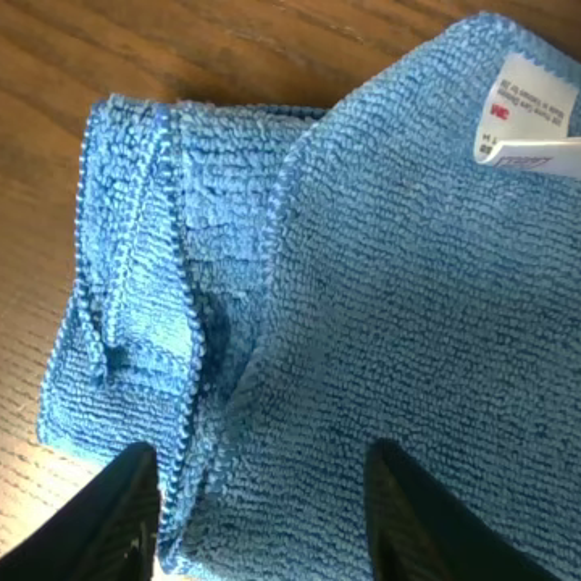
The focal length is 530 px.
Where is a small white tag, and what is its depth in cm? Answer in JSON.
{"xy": [523, 142], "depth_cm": 10.7}
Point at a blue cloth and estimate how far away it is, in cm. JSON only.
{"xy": [351, 289], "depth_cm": 11.1}
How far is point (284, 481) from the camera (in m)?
0.108
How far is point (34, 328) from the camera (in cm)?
16.5
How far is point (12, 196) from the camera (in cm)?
16.4
